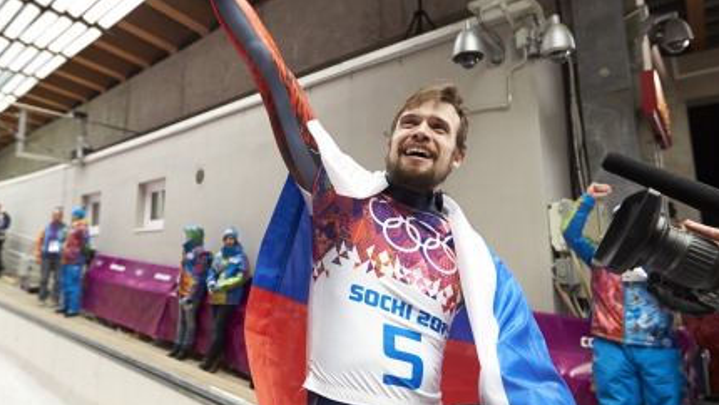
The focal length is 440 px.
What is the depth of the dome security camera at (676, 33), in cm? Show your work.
Endpoints: (675, 15), (675, 55)
True size ~ 31.4 cm
Size in the image = 55 - 15 = 40 px
Depth = focal length * true size / size in the image = 440 * 31.4 / 40 = 345.4 cm
